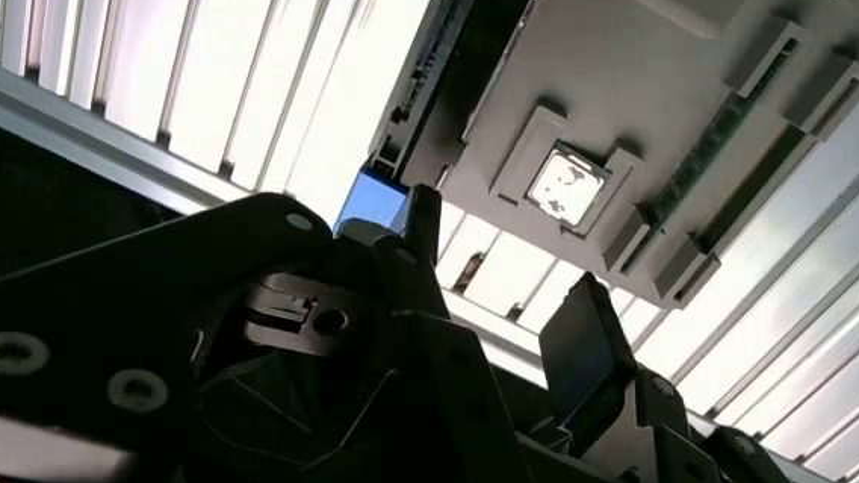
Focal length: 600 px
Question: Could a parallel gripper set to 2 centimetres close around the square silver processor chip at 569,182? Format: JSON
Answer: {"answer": false}

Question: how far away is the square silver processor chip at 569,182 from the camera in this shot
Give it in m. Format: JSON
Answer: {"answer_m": 0.325}

